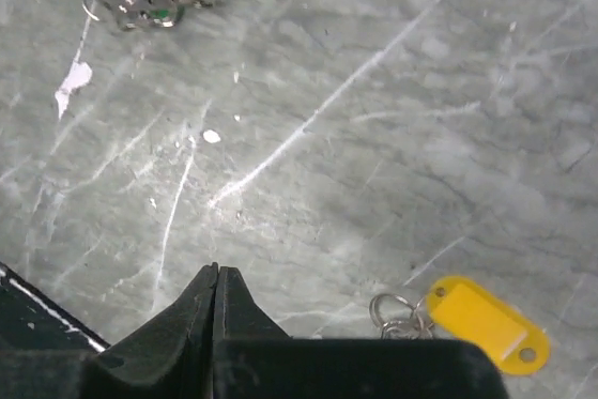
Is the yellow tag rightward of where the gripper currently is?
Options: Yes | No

Yes

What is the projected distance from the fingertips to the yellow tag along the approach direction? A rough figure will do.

8 millimeters.

